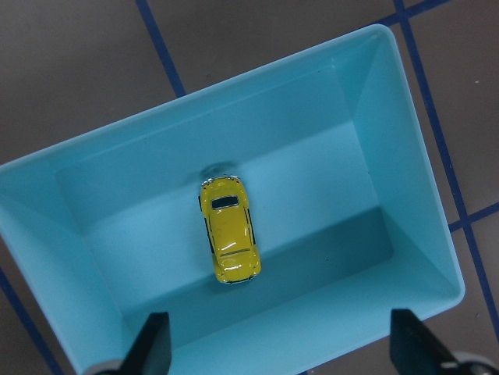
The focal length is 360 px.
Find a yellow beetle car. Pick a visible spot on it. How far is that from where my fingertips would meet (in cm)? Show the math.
Where the fingertips would meet: at (278, 320), depth ≈ 16.0 cm
Yellow beetle car: at (224, 205), depth ≈ 33.6 cm
Forward = object depth − fingertip depth = 33.6 − 16.0 = 17.6 cm
Right of the fingertips ≈ -3.9 cm
Down from the fingertips ≈ -4.1 cm
Straight-line distance = √(forward² + right² + down²) = √(17.6² + (-3.9)² + (-4.1)²) = 18.5 cm
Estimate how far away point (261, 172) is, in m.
0.370
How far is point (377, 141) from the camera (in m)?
0.343
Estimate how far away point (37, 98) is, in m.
0.342
